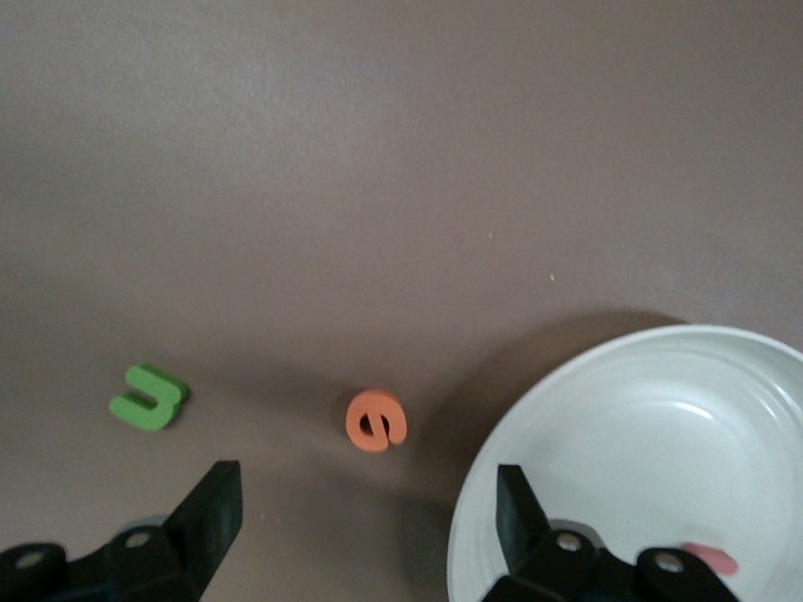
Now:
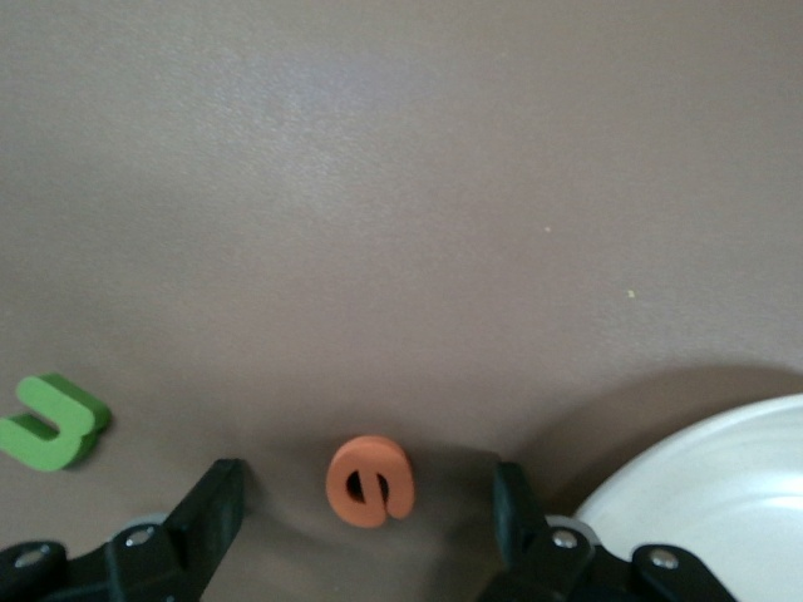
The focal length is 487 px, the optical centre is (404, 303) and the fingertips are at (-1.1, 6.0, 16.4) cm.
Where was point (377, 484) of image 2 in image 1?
[381, 422]
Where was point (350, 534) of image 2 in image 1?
[364, 457]
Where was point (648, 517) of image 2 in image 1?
[551, 424]
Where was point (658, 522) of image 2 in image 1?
[558, 427]
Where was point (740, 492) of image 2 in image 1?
[616, 398]
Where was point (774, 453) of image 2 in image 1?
[638, 371]
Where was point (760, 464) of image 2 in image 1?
[629, 379]
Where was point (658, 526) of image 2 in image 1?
[558, 430]
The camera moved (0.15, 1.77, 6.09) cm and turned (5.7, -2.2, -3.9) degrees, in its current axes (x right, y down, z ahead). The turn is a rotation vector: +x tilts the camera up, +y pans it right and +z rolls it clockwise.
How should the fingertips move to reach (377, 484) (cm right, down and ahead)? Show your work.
Match in image 1: (381, 422)
Lens distortion: small
Corrected for the turn = (381, 422) rotated by (-5.7, 2.2, 3.9) degrees = (389, 473)
Parallax in x = 389 - 377 = 12 px
Pixels from centre = 389 - 404 = -15 px
Depth = (focal length · move right - pixels from centre · move ahead) / parallax = (487 · 0.15 - (-15) · 6.09) / 12 = (73.05 - (-91.35)) / 12 = 164.4 / 12 = 13.7 cm
Right of the camera = (x - centre x) · depth / focal length = (377 - 404) · 13.7 / 487 = -0.8 cm
Down from the camera = (y - centre y) · depth / focal length = (484 - 303) · 13.7 / 487 = 5.1 cm
Offset = (right, down, depth) - fingertips = (-0.8, 5.1, 13.7) - (-1.1, 6.0, 16.4) = (0.3, -0.9, -2.7) cm
Between the fingers? maybe
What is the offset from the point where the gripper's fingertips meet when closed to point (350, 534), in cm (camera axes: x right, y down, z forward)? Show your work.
Match in image 1: (364, 457)
Lens distortion: small
Corrected for the turn = (364, 457) rotated by (-5.7, 2.2, 3.9) degrees = (369, 509)
Parallax in y = 509 - 534 = -25 px
Pixels from centre = 509 - 303 = 206 px
Depth = (focal length · move down - pixels from centre · move ahead) / parallax = (487 · 1.77 - 206 · 6.09) / (-25) = (861.99 - 1254.54) / (-25) = -392.55 / (-25) = 15.7 cm
Right of the camera = (x - centre x) · depth / focal length = (350 - 404) · 15.7 / 487 = -1.7 cm
Down from the camera = (y - centre y) · depth / focal length = (534 - 303) · 15.7 / 487 = 7.4 cm
Offset = (right, down, depth) - fingertips = (-1.7, 7.4, 15.7) - (-1.1, 6.0, 16.4) = (-0.6, 1.4, -0.7) cm
Between the fingers? maybe
